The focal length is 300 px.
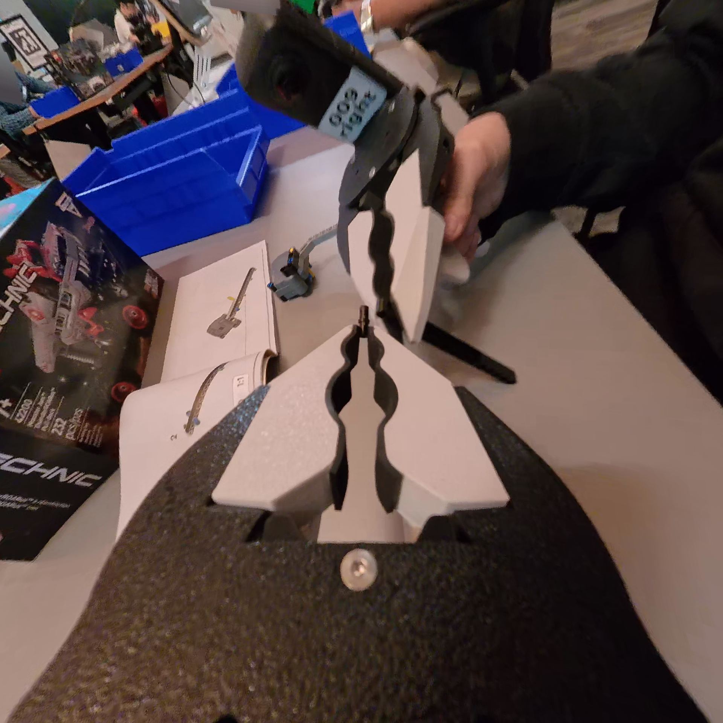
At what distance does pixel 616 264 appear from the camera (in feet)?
0.81

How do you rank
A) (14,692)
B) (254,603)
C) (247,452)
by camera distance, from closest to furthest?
(254,603)
(247,452)
(14,692)

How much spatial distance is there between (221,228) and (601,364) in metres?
0.48

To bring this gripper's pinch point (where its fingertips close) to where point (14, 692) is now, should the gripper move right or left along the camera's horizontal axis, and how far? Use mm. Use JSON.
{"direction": "left", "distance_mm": 216}

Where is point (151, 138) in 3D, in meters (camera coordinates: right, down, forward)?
(-0.355, -0.377, 0.512)

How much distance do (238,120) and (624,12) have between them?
350.8cm

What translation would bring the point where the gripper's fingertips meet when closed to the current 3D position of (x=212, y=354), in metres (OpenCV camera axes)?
(-0.150, 0.007, 0.153)

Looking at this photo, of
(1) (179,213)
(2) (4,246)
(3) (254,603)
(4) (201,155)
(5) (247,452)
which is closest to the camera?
(3) (254,603)

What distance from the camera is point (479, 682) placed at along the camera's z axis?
0.04m

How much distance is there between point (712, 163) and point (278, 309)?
35.2 cm

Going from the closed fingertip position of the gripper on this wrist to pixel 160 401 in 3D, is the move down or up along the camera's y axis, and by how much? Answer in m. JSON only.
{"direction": "down", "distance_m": 0.047}

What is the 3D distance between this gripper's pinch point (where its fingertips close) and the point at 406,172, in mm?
93

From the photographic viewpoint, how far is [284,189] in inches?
18.39

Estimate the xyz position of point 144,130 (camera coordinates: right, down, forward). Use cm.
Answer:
(-36.1, -38.5, 50.5)

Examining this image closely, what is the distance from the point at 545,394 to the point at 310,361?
16.6 cm

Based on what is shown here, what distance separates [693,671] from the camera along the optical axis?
12.3 cm

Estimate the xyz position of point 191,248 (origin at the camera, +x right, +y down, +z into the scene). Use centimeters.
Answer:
(-25.1, -16.6, 44.7)

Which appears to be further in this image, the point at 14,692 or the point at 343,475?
the point at 14,692

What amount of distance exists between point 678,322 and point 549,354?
0.270ft

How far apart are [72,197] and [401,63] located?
71.3 centimetres

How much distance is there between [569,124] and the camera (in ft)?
0.72

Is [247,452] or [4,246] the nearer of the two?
[247,452]

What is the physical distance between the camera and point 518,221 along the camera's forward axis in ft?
0.95

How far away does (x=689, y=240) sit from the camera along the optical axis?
20.2 centimetres

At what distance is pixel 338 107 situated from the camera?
0.615ft

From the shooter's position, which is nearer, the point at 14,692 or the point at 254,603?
the point at 254,603

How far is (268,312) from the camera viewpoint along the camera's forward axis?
31.6 cm
